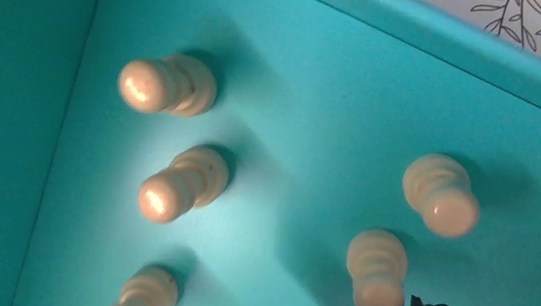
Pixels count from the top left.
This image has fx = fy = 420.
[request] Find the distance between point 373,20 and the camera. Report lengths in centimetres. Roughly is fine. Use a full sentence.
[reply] Along the camera's viewing axis, point 373,20 is 10cm out.
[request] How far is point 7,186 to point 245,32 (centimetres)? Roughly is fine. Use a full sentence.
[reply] The straight-line distance between point 7,186 and point 245,32 is 7cm.
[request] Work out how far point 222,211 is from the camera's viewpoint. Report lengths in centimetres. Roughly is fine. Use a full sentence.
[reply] From the viewpoint of this photo, point 222,211 is 12cm away.
